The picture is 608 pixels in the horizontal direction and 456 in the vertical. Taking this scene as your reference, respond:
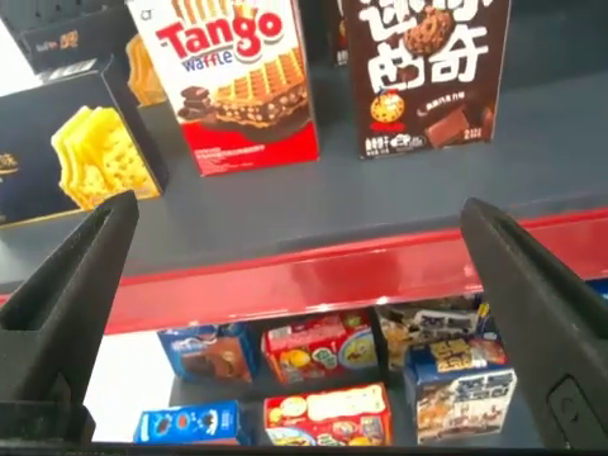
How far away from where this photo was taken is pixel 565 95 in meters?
0.331

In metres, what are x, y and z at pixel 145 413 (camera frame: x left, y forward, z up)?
(0.214, 0.538, -0.250)

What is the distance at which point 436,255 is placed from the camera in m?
0.256

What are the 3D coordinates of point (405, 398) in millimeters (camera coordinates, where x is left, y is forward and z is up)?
(-138, 578, -233)

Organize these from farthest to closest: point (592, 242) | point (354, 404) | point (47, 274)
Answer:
1. point (354, 404)
2. point (592, 242)
3. point (47, 274)

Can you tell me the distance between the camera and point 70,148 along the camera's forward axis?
294 mm

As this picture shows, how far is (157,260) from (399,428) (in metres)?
0.424

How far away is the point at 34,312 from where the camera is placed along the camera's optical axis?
0.080 meters

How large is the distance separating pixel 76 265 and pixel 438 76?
0.809ft

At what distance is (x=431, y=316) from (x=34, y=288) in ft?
1.618

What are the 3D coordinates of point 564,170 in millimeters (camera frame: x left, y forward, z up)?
(-159, 270, 35)

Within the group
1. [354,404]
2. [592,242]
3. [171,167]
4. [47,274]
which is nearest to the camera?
[47,274]

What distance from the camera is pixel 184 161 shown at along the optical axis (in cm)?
35.9

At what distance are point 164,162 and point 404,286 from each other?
0.707 feet

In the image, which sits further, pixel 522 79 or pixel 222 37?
pixel 522 79

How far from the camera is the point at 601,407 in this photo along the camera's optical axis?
2.94 inches

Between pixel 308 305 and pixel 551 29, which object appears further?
pixel 551 29

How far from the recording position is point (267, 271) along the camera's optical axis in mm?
263

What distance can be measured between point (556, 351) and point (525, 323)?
0.45 inches

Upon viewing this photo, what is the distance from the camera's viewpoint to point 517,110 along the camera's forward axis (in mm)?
327

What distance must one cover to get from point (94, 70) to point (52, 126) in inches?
2.27

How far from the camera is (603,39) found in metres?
0.382

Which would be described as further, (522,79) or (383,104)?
(522,79)
